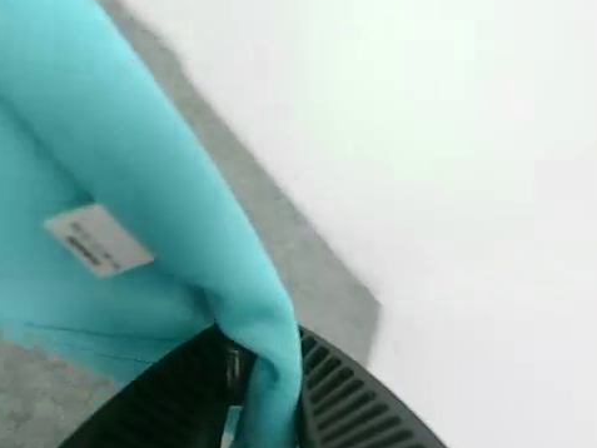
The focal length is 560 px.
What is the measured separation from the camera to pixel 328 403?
4.11 inches

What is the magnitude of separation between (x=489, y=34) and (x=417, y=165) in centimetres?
14.8

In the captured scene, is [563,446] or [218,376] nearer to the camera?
[218,376]

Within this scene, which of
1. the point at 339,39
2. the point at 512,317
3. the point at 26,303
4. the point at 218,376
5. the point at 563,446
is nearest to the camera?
the point at 218,376

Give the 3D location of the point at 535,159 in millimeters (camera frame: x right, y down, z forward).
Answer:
(216, -59, 515)

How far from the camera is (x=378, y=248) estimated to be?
0.663m

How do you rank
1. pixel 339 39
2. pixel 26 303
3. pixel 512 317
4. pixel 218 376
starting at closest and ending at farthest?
pixel 218 376 → pixel 26 303 → pixel 339 39 → pixel 512 317

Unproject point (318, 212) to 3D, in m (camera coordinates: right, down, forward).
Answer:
(0.022, -0.013, 0.632)

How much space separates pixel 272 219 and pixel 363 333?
197 millimetres

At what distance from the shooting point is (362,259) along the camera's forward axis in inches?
26.71

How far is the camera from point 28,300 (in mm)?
139

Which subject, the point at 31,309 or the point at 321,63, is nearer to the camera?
the point at 31,309

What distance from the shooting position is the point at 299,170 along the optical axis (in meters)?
0.604

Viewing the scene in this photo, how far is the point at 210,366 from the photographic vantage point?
0.376 ft

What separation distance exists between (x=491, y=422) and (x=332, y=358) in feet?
1.784

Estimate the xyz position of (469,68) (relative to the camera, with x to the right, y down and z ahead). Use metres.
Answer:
(0.142, -0.129, 0.470)

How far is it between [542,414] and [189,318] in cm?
53.2

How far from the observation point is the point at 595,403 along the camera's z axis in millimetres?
542

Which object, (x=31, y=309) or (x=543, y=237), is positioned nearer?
(x=31, y=309)

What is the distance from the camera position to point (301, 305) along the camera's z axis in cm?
58.3

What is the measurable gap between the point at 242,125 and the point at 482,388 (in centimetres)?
38.1

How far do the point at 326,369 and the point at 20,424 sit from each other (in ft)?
0.979

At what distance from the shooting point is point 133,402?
0.100 m
